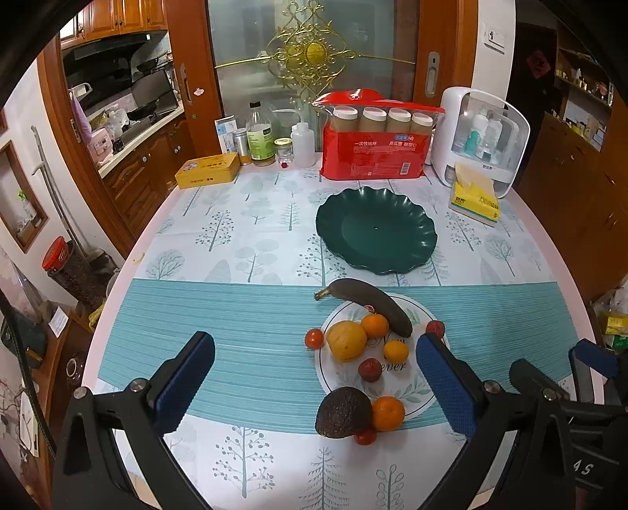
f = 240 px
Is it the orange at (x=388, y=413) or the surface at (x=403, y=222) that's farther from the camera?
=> the surface at (x=403, y=222)
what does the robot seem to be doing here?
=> It looks like it's handling or sorting the fruit on and around the white plate, though no grasp is clearly visible.
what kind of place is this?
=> It looks like a home dining area, with a kitchen visible through a doorway.
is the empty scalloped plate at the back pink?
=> No, the scalloped plate is dark green.
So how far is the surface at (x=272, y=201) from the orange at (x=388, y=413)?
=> 48.6 cm
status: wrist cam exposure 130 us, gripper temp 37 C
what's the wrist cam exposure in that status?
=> The wrist cam exposure is 130 us.
